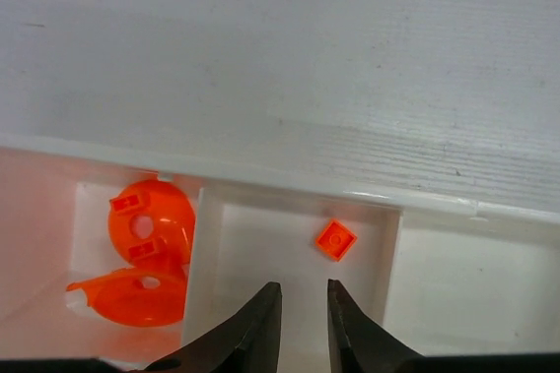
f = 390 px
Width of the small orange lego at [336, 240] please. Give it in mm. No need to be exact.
15 mm

